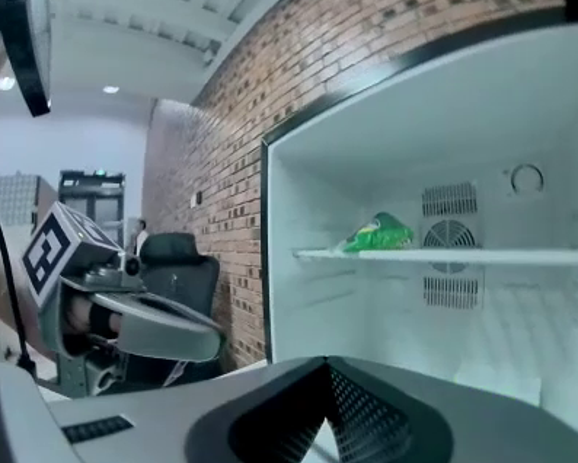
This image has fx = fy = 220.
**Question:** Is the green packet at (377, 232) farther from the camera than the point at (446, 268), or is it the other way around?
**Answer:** the point at (446, 268)

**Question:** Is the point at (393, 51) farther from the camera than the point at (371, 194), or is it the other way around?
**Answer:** the point at (393, 51)

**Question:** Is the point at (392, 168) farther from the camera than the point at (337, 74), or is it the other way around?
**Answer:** the point at (337, 74)

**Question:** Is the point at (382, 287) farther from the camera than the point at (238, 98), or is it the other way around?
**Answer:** the point at (238, 98)

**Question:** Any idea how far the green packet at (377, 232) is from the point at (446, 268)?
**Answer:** 15.7 centimetres

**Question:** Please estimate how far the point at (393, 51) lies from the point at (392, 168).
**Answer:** 46.9 centimetres

